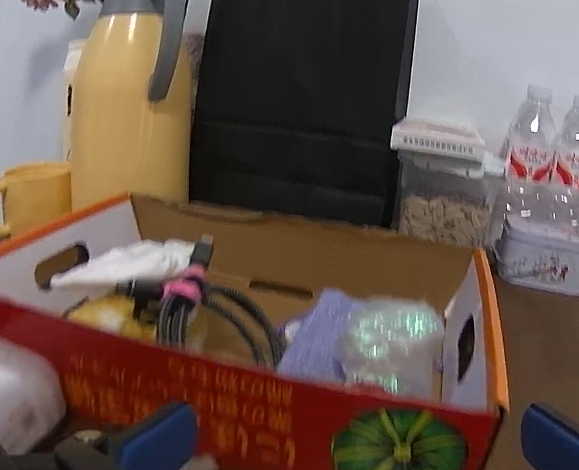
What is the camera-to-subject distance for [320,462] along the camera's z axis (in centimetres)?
20.8

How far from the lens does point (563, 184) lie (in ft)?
1.775

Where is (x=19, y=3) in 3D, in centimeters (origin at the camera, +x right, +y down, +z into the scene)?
(-53.9, -45.9, 79.9)

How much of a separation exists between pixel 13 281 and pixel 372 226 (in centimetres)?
38.6

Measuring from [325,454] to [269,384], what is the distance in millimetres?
42

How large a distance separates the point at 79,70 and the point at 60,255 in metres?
0.237

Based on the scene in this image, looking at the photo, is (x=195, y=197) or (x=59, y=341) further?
(x=195, y=197)

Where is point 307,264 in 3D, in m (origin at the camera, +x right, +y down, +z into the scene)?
(0.015, 0.025, 0.428)

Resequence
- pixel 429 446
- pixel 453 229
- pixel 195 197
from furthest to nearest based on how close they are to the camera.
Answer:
pixel 195 197 → pixel 453 229 → pixel 429 446

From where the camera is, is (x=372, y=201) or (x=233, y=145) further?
(x=233, y=145)

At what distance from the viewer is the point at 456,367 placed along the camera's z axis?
29.4cm

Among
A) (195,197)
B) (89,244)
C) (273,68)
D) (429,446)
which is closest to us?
(429,446)

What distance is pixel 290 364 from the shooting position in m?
0.291

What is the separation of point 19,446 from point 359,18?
508 millimetres

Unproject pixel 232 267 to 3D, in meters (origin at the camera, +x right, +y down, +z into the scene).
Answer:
(-0.052, 0.029, 0.453)

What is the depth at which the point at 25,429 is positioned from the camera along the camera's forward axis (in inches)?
8.30

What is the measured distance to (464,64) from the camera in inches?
23.37

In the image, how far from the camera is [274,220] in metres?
0.428

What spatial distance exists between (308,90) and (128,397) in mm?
424

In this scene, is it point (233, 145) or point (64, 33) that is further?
point (64, 33)

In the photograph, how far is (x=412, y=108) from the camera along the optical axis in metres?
0.632

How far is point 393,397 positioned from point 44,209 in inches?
18.93

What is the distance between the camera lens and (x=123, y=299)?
0.930 feet
